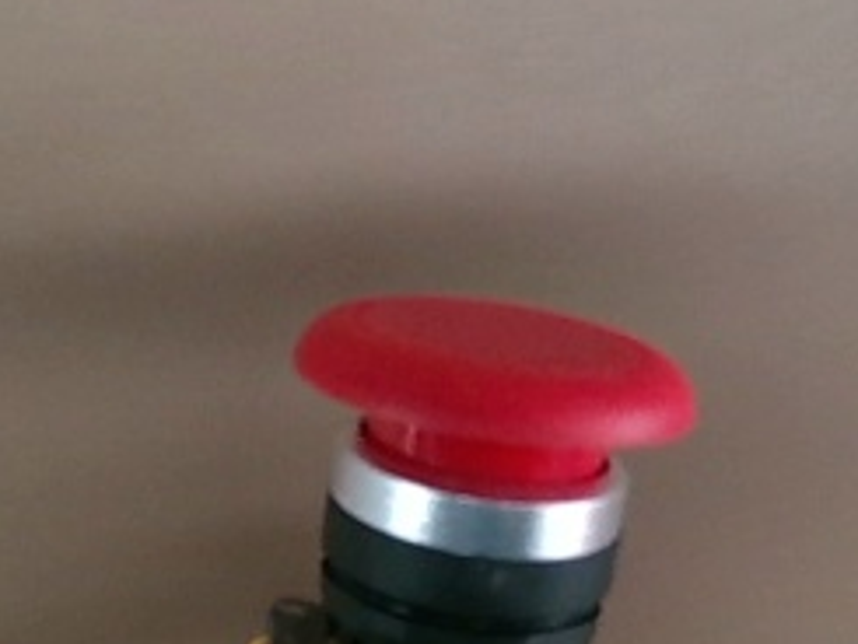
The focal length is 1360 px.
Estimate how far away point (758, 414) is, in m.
0.327
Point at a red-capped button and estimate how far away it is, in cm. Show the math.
Pixel: (485, 393)
Edge pixels: (307, 375), (692, 423)
Span in pixels = √((692 - 307)² + (423 - 375)²) = 388 px
Real span ≈ 3.9 cm
Depth = focal length · real span / span in pixels = 1360 · 3.9 / 388 = 13.7 cm
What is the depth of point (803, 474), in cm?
33.0
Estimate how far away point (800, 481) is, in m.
0.330
